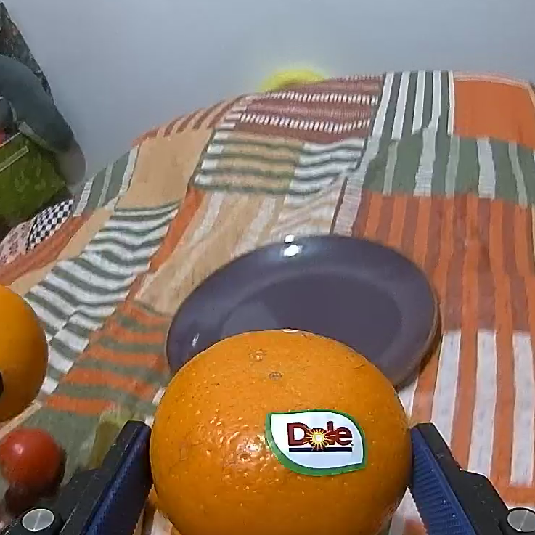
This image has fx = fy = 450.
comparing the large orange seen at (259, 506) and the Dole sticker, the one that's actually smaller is the Dole sticker.
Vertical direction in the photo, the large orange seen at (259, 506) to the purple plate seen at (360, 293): up.
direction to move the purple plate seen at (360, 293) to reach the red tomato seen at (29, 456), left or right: left
